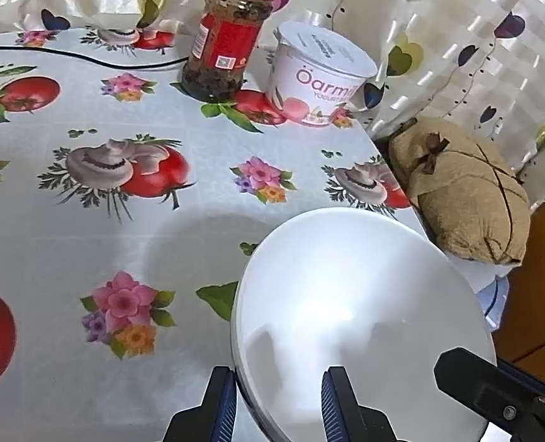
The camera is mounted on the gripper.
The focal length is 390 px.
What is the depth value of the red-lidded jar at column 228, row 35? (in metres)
0.33 metres
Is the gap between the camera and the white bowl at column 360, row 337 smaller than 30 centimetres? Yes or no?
Yes
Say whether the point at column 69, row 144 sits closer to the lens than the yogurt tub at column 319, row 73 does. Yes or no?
Yes
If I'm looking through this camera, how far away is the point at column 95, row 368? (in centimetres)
19 centimetres
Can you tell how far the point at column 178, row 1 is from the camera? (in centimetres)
40 centimetres
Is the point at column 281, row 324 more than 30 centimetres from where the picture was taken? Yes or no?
No
